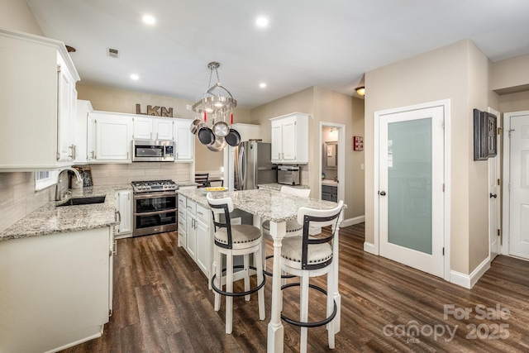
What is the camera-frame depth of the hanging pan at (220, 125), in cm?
303.9
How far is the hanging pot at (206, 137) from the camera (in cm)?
312.1
